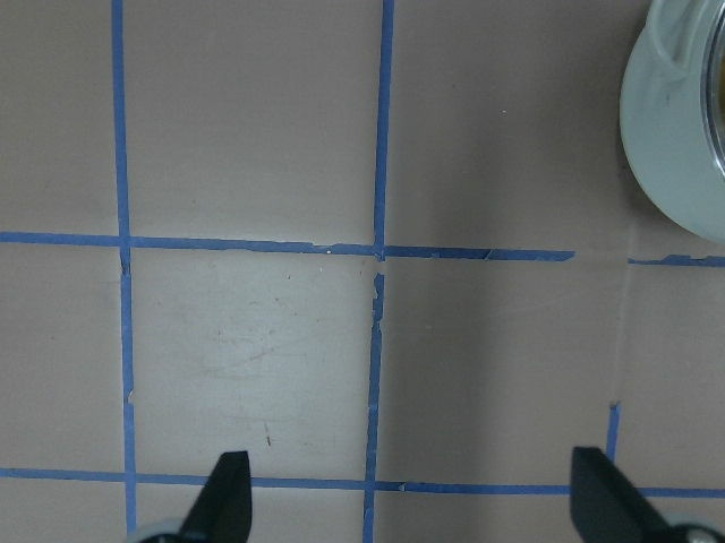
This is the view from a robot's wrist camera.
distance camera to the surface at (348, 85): 47 cm
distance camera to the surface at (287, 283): 50 cm
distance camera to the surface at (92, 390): 51 cm
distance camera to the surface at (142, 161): 48 cm
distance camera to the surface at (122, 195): 48 cm
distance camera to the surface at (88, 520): 53 cm
